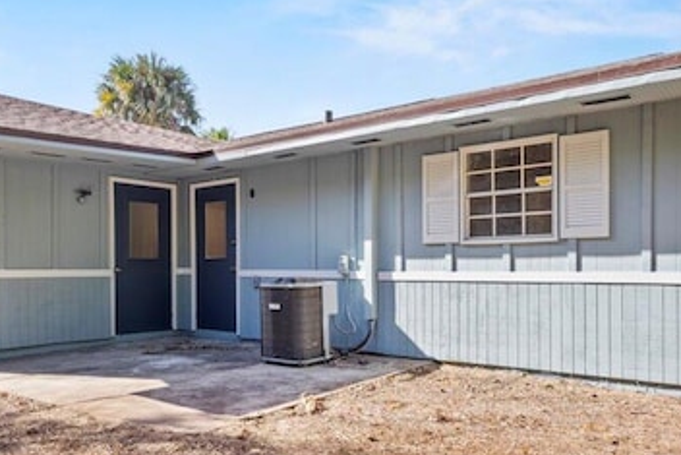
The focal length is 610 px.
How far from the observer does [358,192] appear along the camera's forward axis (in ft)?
22.4

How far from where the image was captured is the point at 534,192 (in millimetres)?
5679

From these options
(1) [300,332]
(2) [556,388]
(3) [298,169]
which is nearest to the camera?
(2) [556,388]

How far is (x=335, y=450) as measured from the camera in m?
3.45

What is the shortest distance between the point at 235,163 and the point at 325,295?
2.18 metres

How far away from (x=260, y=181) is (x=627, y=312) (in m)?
4.57

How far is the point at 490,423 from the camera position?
13.4ft

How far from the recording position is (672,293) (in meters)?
4.86

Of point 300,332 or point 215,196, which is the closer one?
point 300,332

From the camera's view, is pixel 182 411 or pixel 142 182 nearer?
pixel 182 411

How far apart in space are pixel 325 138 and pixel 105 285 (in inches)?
140

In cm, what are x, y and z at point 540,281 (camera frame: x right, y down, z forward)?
(184, 51, 555)

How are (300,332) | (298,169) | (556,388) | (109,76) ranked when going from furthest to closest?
(109,76)
(298,169)
(300,332)
(556,388)

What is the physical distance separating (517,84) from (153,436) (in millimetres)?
4033

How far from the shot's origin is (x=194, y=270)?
8.47 metres

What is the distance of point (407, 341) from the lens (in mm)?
6445

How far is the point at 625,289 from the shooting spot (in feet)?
16.7

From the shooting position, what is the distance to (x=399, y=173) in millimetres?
6589

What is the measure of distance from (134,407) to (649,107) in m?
4.71

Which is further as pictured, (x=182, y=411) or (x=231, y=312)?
(x=231, y=312)

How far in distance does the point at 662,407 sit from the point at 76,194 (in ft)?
21.8

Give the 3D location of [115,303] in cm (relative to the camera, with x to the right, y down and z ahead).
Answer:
(-290, 99, 782)

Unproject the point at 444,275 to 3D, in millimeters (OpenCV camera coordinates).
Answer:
(1054, 506, 6171)
